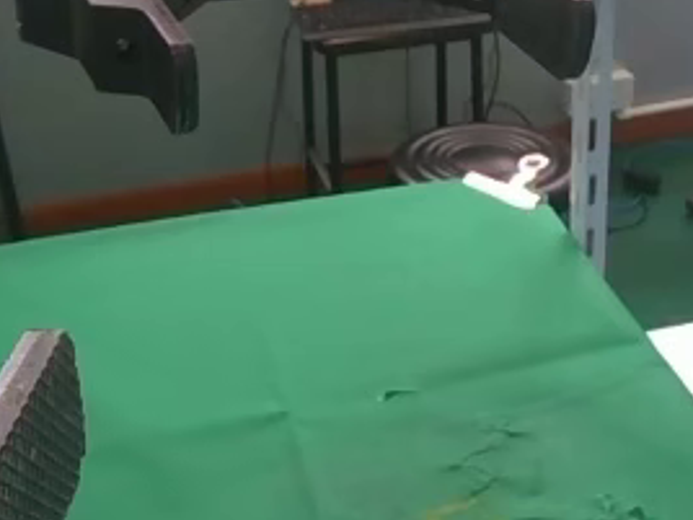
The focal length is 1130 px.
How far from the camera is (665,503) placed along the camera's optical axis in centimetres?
64.8

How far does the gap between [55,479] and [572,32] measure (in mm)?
210

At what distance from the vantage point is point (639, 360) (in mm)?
766

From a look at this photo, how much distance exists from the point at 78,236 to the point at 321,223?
0.207 m

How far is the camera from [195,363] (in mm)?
800

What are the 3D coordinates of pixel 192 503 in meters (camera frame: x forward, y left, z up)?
(0.679, 0.092, -0.147)

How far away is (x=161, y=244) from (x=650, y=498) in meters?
0.467

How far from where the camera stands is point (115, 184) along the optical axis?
2.781 meters

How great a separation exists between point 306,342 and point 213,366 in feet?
0.226

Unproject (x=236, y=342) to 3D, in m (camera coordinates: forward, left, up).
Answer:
(0.821, 0.079, -0.061)

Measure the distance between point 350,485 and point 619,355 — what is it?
218mm

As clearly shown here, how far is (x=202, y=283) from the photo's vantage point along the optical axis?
894mm

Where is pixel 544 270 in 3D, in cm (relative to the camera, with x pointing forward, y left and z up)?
(87.6, -15.4, -0.9)

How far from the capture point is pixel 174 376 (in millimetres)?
790

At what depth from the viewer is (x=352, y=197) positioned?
99.5 centimetres

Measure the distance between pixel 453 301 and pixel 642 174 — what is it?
2249 mm

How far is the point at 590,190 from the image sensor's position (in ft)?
2.978

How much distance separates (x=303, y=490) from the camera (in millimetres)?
684
